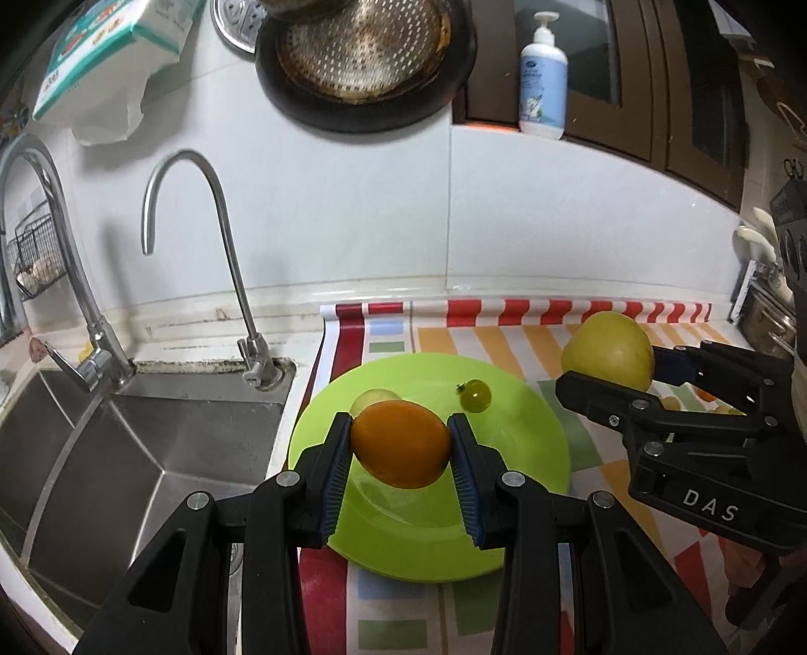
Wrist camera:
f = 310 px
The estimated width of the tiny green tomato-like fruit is 28 millimetres.
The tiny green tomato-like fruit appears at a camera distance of 257 millimetres.
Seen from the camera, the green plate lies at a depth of 218 millimetres.
